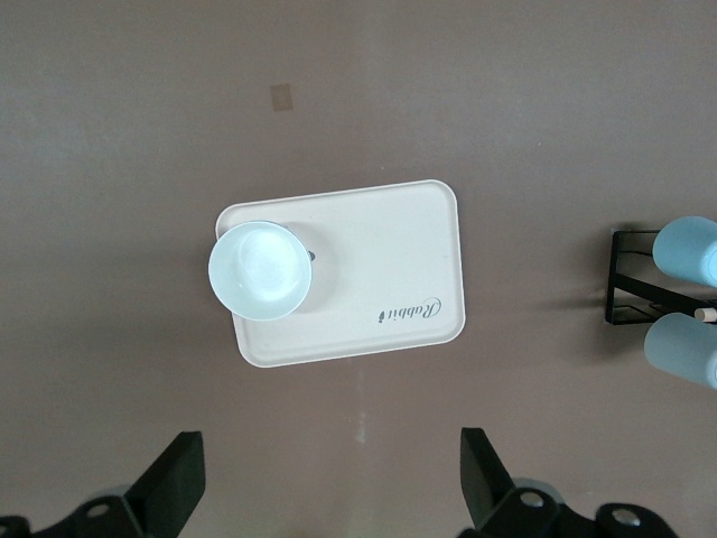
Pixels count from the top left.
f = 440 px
required jaw opening for the white bowl:
12 cm
Euclidean the blue cup at pixel [689, 250]–the cream tray at pixel [381, 258]:
35 cm
camera range to the cream tray:
57 cm
the blue cup depth:
47 cm
the white bowl depth from viewpoint:
55 cm
